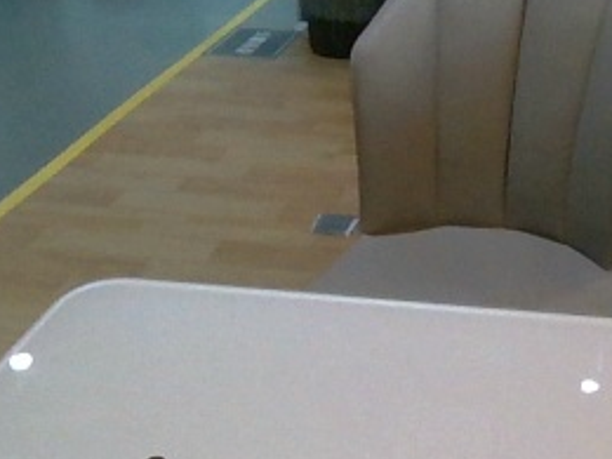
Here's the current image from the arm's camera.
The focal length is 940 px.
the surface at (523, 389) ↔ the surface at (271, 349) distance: 8.1 inches
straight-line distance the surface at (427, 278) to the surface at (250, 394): 29.5 inches
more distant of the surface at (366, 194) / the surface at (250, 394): The surface at (366, 194)
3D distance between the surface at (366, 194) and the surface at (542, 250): 11.7 inches
